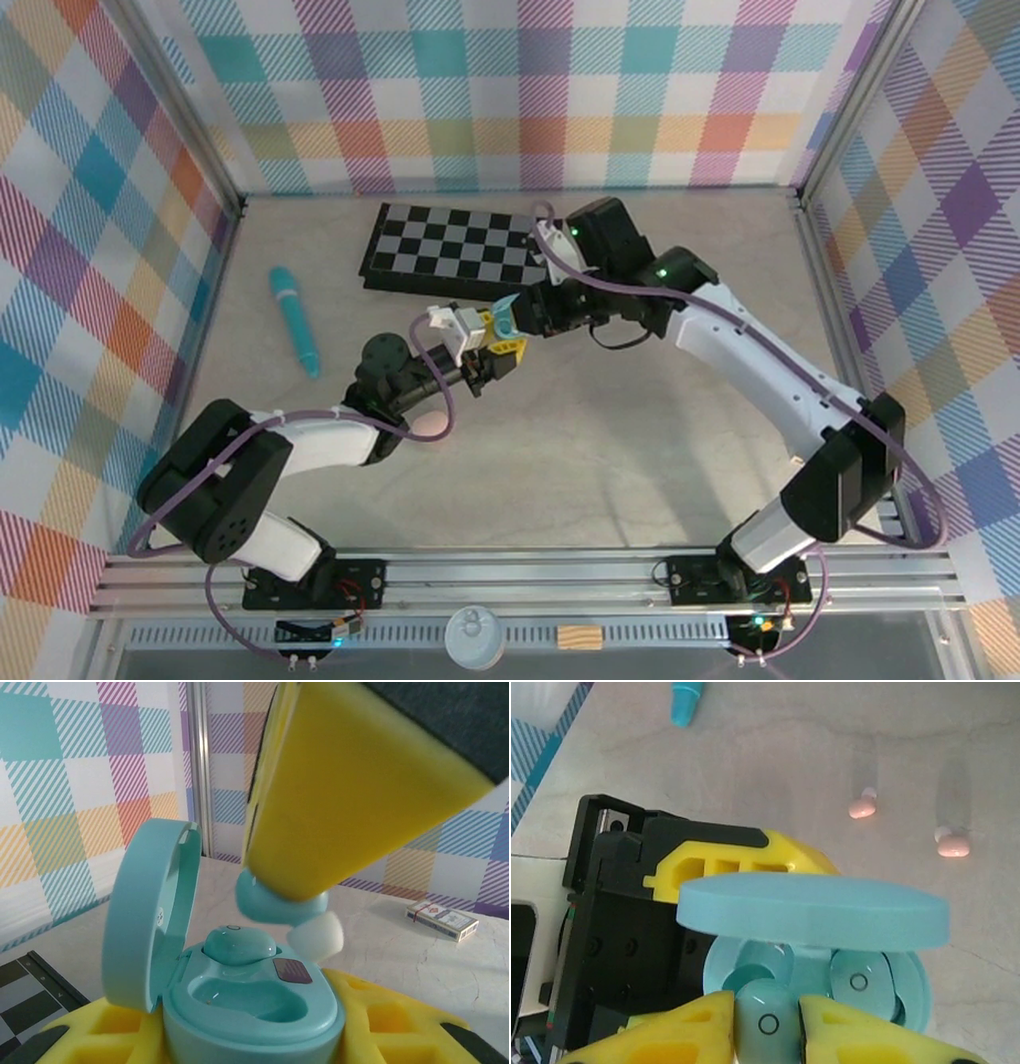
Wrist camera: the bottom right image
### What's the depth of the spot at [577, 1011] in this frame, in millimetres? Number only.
137

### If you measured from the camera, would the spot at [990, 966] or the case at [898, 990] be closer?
case at [898, 990]

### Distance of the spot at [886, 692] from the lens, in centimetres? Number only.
36

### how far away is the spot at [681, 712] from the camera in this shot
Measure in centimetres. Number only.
45

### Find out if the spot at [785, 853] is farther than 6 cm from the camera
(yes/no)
yes

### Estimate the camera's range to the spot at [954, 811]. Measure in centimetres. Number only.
32

